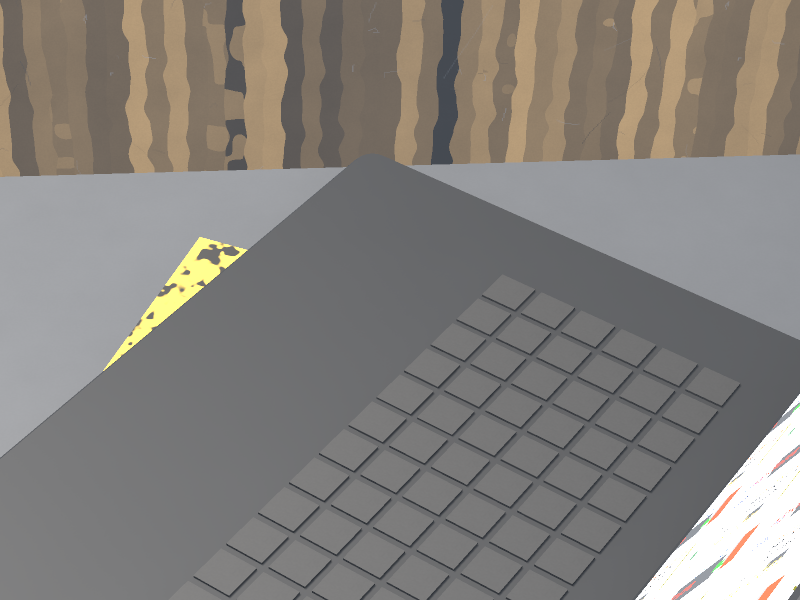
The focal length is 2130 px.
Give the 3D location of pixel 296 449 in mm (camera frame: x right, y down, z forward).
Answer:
(-39, 56, 805)

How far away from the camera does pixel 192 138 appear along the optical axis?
103.7cm

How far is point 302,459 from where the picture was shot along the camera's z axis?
31.53 inches

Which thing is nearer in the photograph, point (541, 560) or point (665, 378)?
point (541, 560)

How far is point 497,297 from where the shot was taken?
874mm

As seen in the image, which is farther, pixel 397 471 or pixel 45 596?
pixel 397 471

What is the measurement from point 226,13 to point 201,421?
0.830 feet

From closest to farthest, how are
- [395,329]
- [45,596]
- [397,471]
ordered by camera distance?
1. [45,596]
2. [397,471]
3. [395,329]

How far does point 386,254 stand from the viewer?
894mm

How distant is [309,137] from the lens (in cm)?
104.4

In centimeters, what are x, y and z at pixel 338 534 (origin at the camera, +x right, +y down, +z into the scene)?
(-2.2, 8.5, 77.1)

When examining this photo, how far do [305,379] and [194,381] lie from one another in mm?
43

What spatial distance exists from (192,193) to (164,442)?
169 millimetres

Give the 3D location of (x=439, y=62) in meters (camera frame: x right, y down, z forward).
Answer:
(0.019, -0.114, 1.022)

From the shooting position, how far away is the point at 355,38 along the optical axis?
1008 mm

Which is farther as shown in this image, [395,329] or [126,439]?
[395,329]

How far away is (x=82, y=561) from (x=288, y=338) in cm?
14.0

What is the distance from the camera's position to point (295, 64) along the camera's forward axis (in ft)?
3.329

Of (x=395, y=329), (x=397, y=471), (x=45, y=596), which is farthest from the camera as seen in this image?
(x=395, y=329)

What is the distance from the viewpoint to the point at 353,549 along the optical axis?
766mm

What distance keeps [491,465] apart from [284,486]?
3.09 inches

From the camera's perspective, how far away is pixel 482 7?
1004mm

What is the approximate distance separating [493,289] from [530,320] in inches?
0.90
